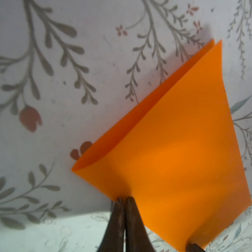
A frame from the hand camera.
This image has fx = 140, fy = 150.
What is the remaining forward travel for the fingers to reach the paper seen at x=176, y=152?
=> Estimated 0.016 meters.
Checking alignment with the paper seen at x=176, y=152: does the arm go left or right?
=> Right, I think.
